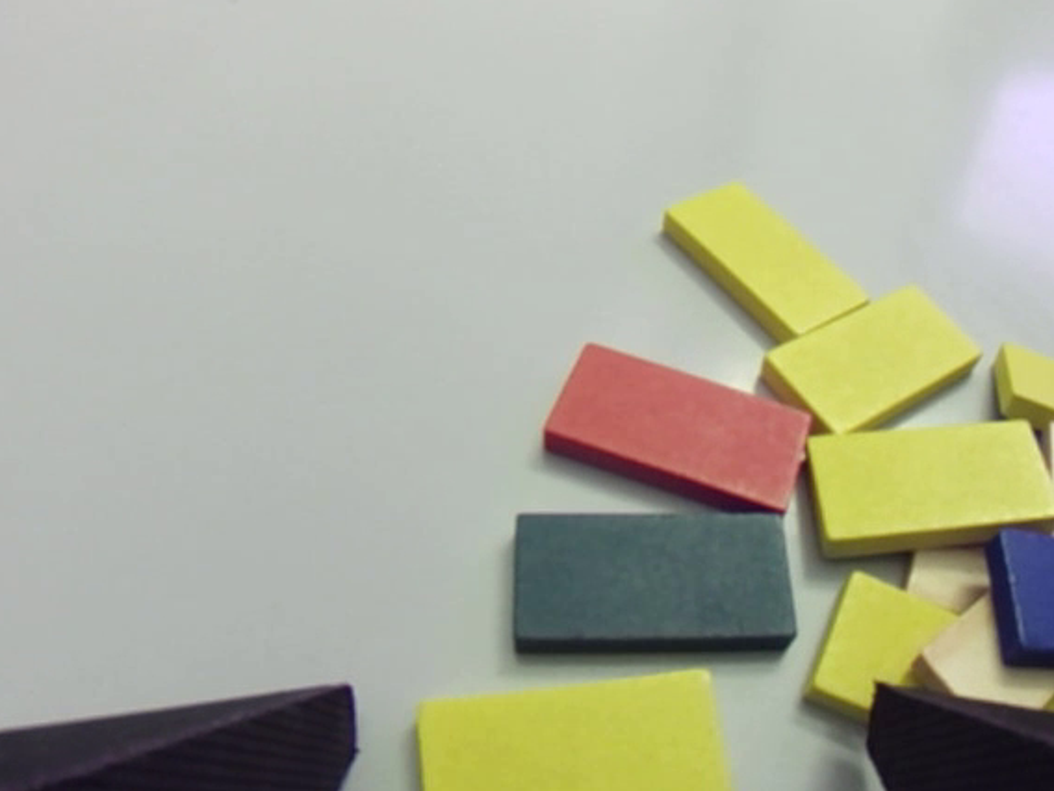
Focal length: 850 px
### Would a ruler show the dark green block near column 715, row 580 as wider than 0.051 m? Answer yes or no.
no

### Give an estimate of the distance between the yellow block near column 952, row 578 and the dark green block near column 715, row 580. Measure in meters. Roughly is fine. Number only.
0.04

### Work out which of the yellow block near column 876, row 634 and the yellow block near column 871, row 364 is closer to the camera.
yellow block near column 876, row 634

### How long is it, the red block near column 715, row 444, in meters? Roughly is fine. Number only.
0.04

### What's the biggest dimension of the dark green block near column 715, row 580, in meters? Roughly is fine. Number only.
0.04

